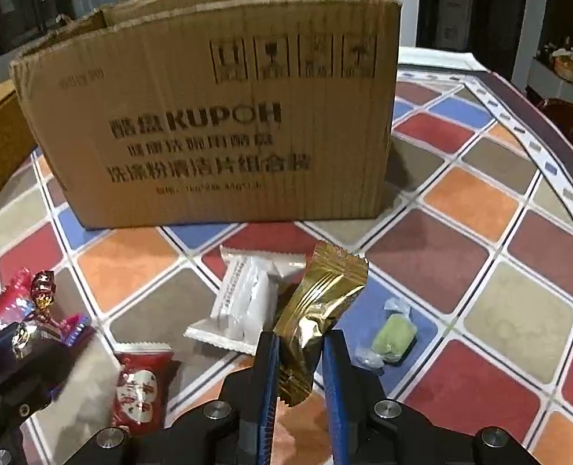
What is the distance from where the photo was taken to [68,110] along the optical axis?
17.9 cm

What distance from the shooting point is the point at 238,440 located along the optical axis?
72 millimetres

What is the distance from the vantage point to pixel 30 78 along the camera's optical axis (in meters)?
0.160

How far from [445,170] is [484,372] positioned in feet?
0.597

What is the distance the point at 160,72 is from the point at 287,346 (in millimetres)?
148

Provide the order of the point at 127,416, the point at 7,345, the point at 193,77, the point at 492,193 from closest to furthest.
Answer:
1. the point at 7,345
2. the point at 127,416
3. the point at 193,77
4. the point at 492,193

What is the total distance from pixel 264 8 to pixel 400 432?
170mm

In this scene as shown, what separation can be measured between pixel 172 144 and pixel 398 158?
19.3 centimetres

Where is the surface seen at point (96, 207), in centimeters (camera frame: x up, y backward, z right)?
(2.0, -23.9, -14.1)

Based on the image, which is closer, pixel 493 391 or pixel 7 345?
pixel 7 345

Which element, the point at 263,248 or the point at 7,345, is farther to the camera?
the point at 263,248

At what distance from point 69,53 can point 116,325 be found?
16.3 cm

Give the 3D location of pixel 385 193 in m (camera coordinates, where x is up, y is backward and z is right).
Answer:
(0.030, -0.267, 0.076)

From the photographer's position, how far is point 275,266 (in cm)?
19.1

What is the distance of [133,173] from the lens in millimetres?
217

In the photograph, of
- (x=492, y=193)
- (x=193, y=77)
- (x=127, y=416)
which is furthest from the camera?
(x=492, y=193)

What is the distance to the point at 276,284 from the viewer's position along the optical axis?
0.188 m

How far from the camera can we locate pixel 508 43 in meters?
2.097

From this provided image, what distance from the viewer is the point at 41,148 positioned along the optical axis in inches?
7.86

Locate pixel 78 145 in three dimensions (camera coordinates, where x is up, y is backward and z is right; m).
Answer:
(0.057, -0.198, -0.135)

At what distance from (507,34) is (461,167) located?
2832mm

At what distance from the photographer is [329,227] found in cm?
24.5

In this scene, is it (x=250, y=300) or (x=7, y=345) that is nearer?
(x=7, y=345)
